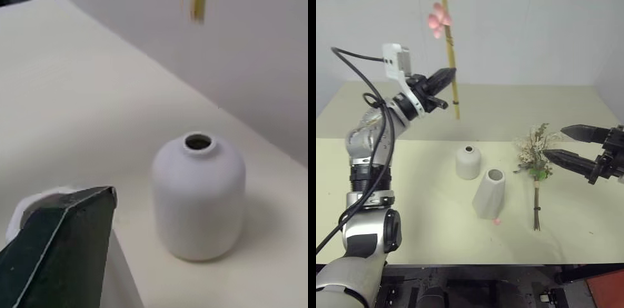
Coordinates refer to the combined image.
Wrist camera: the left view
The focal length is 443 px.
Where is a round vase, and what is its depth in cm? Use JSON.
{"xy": [198, 194], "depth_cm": 30.8}
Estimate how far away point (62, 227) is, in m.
0.071
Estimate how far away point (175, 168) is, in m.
0.312
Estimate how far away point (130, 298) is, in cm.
23.2
